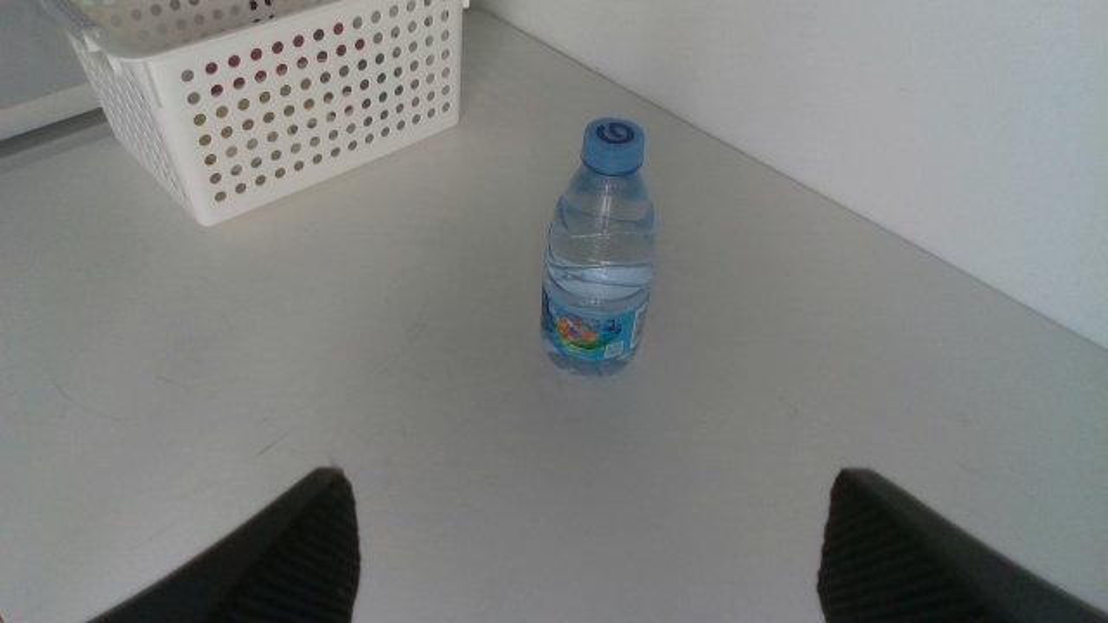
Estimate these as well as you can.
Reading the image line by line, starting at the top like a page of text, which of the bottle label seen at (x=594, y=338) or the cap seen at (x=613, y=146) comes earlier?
the cap

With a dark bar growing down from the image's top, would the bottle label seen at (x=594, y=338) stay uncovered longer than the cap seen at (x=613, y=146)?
yes

